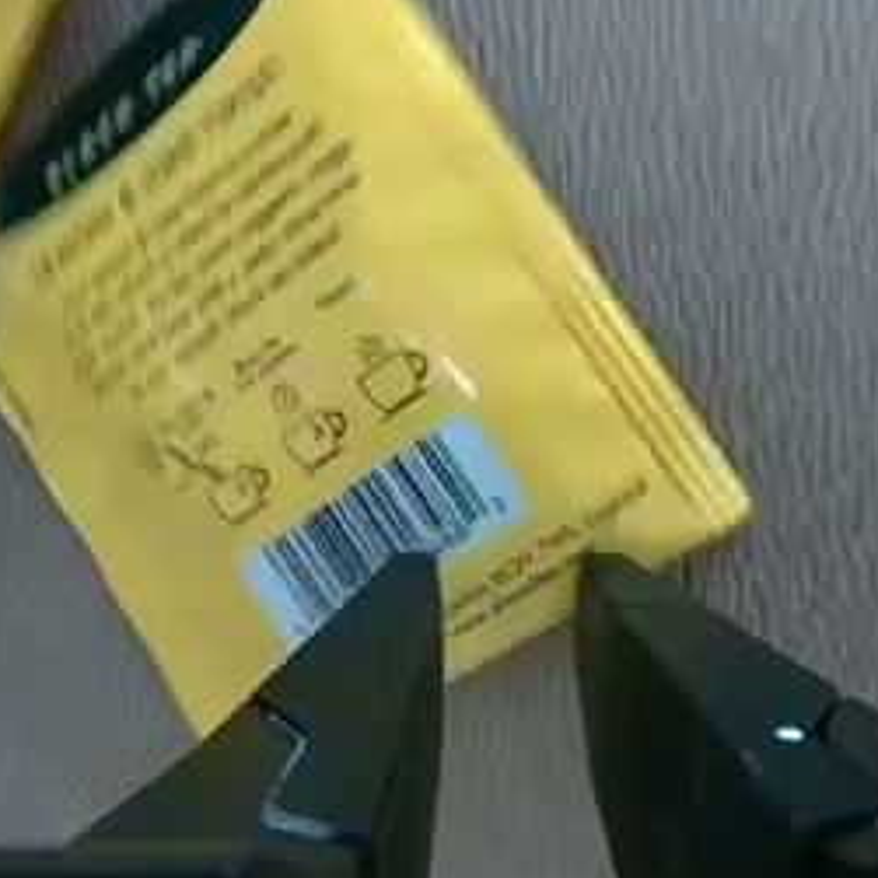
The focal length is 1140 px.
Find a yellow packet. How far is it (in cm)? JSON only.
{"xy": [313, 362], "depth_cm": 11.6}
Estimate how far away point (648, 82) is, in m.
0.108
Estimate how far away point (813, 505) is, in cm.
10.6
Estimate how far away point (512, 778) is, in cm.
11.8
